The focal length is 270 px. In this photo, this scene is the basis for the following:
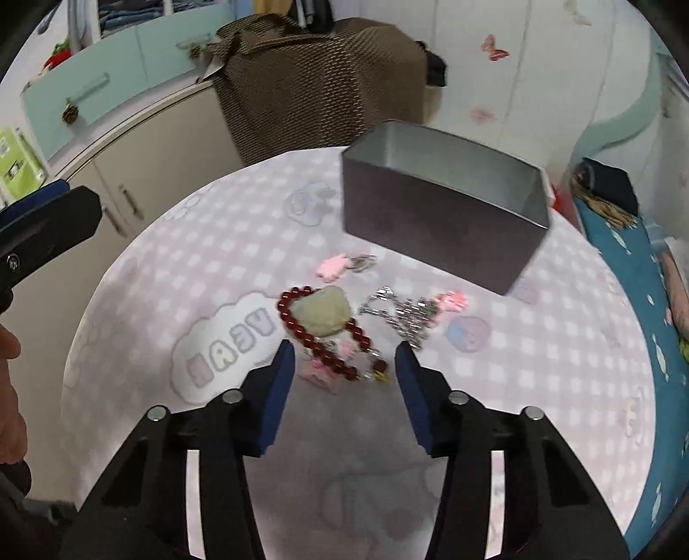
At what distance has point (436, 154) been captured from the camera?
210mm

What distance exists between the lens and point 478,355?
0.488ft

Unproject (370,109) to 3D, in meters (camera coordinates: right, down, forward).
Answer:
(0.063, -0.407, 0.537)

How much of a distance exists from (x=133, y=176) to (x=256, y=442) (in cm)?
76.2

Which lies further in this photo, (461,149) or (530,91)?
(530,91)

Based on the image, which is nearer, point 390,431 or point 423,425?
point 423,425

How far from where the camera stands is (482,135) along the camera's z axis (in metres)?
1.019

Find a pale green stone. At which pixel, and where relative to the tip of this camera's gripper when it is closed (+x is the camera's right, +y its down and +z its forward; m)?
(323, 312), offset (-0.013, -0.017, 0.027)

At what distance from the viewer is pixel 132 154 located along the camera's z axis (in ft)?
1.533

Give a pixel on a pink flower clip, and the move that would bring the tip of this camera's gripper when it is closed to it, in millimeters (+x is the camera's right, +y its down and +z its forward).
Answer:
(332, 265), offset (-9, -47, 57)

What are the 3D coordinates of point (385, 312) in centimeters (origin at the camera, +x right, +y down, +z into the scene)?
(2.7, 2.0, 17.0)

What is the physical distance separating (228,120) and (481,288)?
0.883 meters

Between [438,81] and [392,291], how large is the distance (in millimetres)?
1091

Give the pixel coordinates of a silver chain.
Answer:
(401, 312)

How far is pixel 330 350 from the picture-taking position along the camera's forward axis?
0.153 metres

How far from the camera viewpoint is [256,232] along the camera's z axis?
21.9cm

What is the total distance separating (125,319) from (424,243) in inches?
9.79

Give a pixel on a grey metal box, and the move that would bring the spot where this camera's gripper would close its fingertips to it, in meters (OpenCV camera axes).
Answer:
(444,224), offset (0.063, -0.072, 0.030)

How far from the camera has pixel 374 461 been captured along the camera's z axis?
0.381ft

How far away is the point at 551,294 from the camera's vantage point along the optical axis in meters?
0.171

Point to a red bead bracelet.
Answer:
(327, 340)

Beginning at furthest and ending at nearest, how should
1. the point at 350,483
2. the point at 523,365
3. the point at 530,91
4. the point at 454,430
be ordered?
1. the point at 530,91
2. the point at 523,365
3. the point at 350,483
4. the point at 454,430

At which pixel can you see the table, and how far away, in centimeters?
(172,267), 19.9 centimeters
